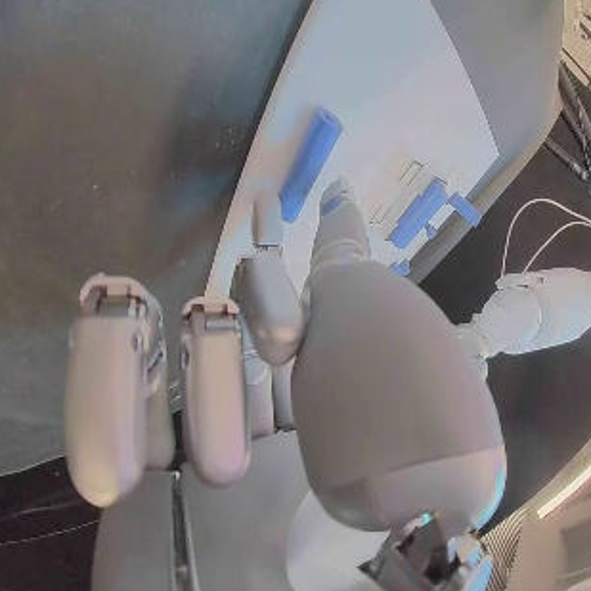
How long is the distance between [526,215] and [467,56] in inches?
27.39

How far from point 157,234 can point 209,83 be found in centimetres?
6.6

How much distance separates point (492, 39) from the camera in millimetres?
113

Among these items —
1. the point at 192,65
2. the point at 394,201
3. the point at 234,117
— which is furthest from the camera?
the point at 394,201

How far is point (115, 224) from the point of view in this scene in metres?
0.100

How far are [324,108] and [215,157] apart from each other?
54 mm

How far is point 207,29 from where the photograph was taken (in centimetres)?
6.4

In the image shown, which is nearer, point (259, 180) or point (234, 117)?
point (234, 117)

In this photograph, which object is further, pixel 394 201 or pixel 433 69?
pixel 394 201

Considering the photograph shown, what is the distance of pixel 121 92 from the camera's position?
6.3 centimetres

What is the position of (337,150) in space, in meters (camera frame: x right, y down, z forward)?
(0.023, -0.066, 0.135)

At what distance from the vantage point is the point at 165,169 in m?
0.096

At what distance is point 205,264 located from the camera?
0.157 m

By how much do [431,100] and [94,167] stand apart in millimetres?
188

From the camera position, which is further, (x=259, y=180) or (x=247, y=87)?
(x=259, y=180)

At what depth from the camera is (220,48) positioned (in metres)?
0.071

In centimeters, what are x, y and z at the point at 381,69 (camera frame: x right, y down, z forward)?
(4.2, -9.0, 10.4)

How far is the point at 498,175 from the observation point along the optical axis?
0.382 metres

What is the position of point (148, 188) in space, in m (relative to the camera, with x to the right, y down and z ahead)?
(-0.064, -0.036, 0.098)

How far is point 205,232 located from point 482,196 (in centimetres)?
53.5

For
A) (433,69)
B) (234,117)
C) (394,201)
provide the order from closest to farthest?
1. (234,117)
2. (433,69)
3. (394,201)

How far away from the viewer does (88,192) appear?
0.081 meters
